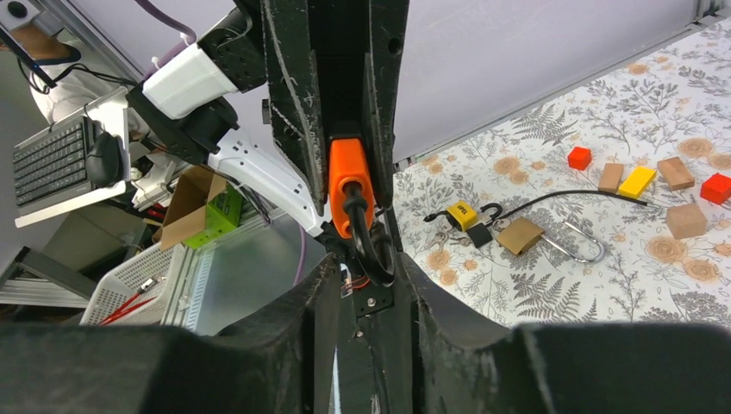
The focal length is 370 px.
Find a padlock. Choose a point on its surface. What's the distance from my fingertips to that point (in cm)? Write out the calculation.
Where the fingertips would meet: at (367, 257), depth ~ 14.9 cm
Padlock: at (521, 235), depth ~ 55.7 cm
Forward = object depth - fingertip depth = 55.7 - 14.9 = 40.8 cm
Right of the fingertips ~ 23.0 cm
Down from the fingertips ~ 1.7 cm
Distance = sqrt(forward**2 + right**2 + down**2) = sqrt(40.8**2 + 23.0**2 + 1.7**2) = 46.9 cm
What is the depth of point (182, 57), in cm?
37.2
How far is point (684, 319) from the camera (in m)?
0.413
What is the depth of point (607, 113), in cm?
65.0
